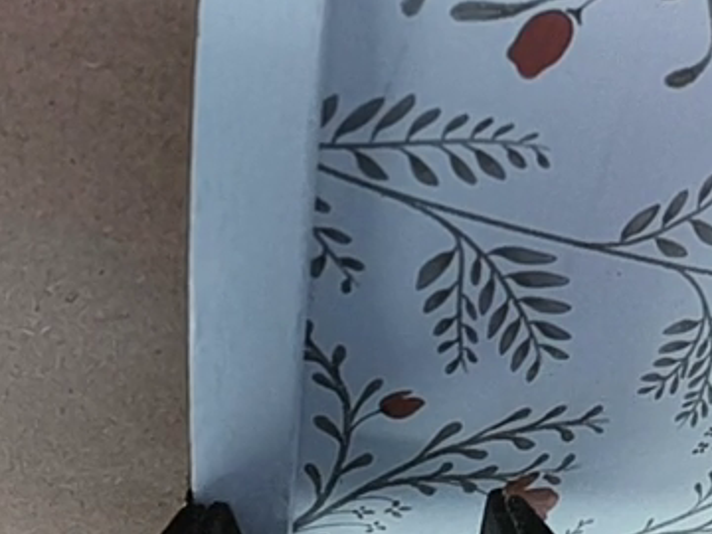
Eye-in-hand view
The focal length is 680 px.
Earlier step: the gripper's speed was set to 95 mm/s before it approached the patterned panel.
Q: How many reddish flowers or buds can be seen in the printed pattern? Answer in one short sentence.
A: Three reddish flowers or buds can be seen.
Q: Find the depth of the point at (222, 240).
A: About 8.5 centimeters.
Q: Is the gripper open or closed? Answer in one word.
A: Open
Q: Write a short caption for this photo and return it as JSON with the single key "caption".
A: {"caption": "A pale strip between a speckled brown surface and a light panel patterned with grey leaves and red flowers"}
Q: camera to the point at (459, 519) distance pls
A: Looks like 11.8 centimeters.
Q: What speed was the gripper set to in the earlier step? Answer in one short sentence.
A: The gripper's speed was set to 95 mm/s.
